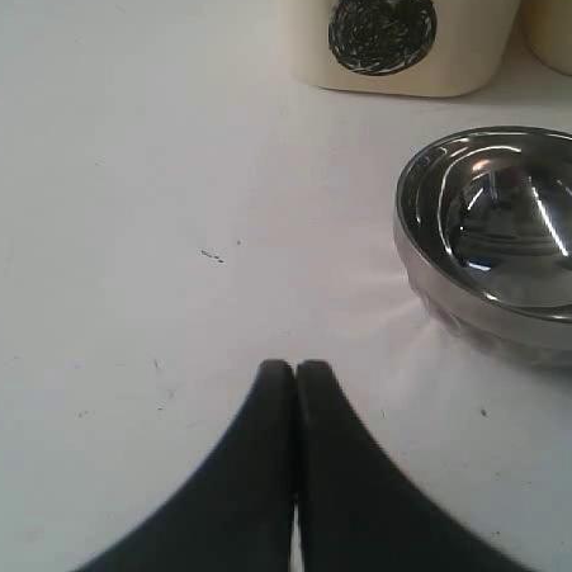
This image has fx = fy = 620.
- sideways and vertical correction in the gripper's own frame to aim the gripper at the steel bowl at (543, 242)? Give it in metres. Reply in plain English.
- Move 0.111m right and 0.026m down.
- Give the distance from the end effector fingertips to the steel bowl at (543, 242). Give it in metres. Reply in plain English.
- The steel bowl at (543, 242) is 0.193m away.
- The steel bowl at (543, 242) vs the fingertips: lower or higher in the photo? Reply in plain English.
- In the photo, the steel bowl at (543, 242) appears higher than the fingertips.
